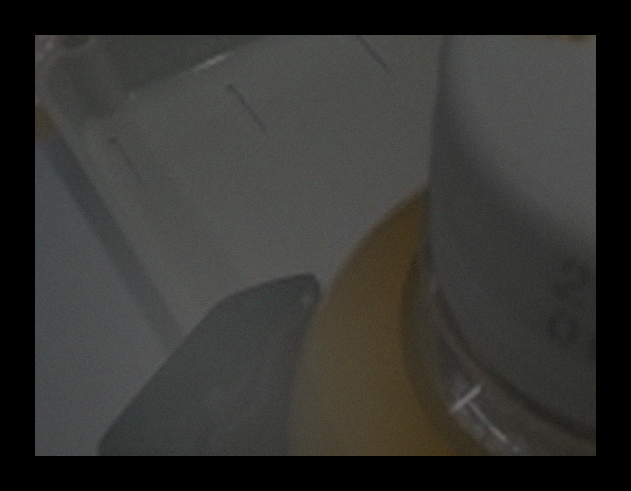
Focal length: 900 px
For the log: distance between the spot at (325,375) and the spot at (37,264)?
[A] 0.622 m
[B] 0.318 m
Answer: [B]
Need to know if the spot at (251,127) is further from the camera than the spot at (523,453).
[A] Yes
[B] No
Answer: [A]
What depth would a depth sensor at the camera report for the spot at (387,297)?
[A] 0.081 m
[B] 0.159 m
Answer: [A]
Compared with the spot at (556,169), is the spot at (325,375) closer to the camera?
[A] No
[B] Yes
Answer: [A]
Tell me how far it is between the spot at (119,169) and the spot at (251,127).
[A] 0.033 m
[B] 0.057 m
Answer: [B]
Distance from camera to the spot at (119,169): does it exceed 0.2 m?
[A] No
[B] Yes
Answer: [B]
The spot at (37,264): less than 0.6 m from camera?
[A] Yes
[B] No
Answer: [A]
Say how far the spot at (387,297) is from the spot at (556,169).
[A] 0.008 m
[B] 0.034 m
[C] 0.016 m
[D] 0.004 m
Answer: [B]
